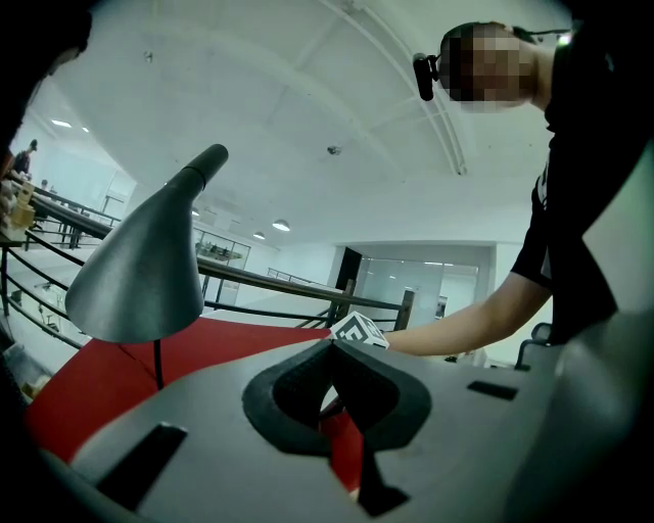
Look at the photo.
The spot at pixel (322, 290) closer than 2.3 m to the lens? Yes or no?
yes
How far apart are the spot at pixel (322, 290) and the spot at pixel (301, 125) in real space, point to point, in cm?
303.2
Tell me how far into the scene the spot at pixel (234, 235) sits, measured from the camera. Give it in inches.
250.8
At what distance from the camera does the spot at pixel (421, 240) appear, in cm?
241.2
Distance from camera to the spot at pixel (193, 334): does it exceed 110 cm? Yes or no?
no
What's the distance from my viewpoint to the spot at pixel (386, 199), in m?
3.185
